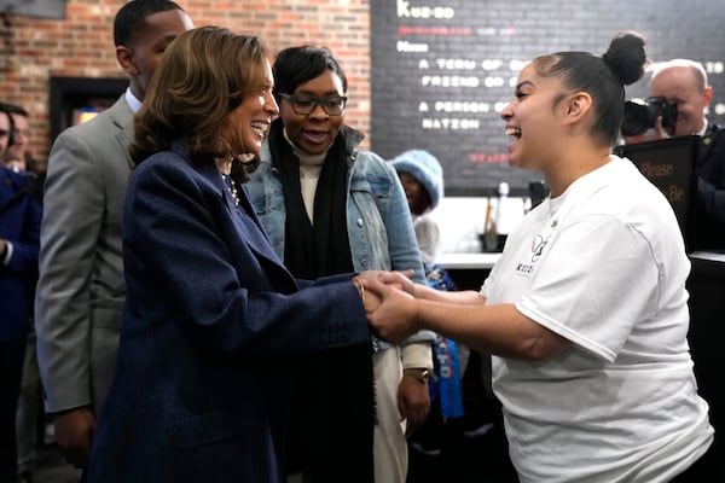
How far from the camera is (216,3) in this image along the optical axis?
5.83m

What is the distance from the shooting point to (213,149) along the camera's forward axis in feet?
4.44

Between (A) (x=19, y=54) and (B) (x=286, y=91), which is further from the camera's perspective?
(A) (x=19, y=54)

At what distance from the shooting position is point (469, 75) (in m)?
5.92

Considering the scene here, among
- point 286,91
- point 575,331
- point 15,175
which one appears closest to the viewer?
point 575,331

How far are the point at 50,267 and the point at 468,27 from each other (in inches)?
195

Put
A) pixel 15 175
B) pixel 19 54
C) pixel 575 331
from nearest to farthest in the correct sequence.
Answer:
pixel 575 331, pixel 15 175, pixel 19 54

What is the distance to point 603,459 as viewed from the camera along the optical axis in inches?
53.1

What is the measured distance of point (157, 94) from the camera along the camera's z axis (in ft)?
4.49

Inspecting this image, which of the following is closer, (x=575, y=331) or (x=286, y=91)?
(x=575, y=331)

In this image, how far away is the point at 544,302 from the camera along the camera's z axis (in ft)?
4.24

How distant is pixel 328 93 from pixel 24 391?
254cm

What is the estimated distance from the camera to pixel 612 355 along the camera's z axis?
4.19 feet

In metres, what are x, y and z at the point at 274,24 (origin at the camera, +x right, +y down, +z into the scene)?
(-0.73, -1.81, 5.88)

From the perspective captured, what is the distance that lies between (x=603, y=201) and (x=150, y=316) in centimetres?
87

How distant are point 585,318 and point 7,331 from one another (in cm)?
248

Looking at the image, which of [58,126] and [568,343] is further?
[58,126]

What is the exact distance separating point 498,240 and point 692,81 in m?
2.54

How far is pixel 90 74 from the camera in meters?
5.75

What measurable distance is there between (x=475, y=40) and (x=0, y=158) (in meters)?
3.87

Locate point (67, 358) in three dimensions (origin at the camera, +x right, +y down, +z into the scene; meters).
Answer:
(-0.67, 0.26, 1.59)

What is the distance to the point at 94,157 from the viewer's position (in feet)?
5.30

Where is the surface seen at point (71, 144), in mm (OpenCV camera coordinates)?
(-670, -224, 1620)
